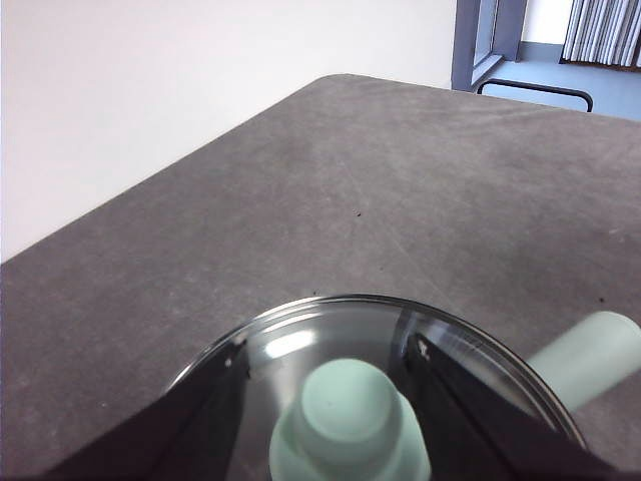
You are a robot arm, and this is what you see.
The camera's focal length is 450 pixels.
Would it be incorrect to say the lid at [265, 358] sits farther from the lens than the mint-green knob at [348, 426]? No
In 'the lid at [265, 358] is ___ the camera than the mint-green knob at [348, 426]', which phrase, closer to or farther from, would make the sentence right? Farther from
